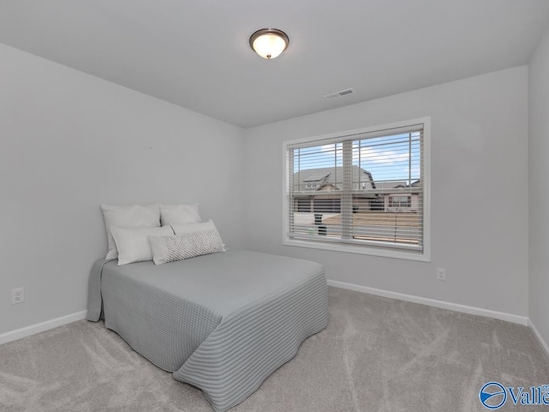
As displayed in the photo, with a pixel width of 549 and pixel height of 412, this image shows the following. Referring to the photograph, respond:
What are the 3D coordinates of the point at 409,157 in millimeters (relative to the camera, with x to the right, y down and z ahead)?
(1511, -547, 3031)

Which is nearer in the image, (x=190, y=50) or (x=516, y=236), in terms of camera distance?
(x=190, y=50)

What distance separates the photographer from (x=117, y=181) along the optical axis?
2.68m

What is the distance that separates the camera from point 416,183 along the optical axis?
9.83 ft

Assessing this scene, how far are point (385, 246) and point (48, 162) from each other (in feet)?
11.6

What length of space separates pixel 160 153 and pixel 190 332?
225cm

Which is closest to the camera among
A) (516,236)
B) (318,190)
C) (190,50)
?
(190,50)

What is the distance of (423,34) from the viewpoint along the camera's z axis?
77.6 inches

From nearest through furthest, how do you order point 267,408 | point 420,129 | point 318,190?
1. point 267,408
2. point 420,129
3. point 318,190

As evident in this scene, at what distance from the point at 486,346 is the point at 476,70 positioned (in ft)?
7.77

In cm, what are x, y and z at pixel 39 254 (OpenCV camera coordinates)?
(-202, 41, 216)

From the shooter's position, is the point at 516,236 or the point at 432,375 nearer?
the point at 432,375

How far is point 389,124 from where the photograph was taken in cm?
306

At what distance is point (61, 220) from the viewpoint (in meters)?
2.28

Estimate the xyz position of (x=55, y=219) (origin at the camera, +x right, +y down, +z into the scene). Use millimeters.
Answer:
(-1949, 119, 2246)

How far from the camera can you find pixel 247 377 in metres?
1.49

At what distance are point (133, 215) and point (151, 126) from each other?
108 centimetres

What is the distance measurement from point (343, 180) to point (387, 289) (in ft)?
4.63

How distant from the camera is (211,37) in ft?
6.34

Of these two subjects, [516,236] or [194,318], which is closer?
[194,318]

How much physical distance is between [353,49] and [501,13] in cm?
92

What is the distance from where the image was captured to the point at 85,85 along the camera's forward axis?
2.44 metres

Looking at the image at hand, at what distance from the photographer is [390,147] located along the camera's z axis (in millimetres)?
3135
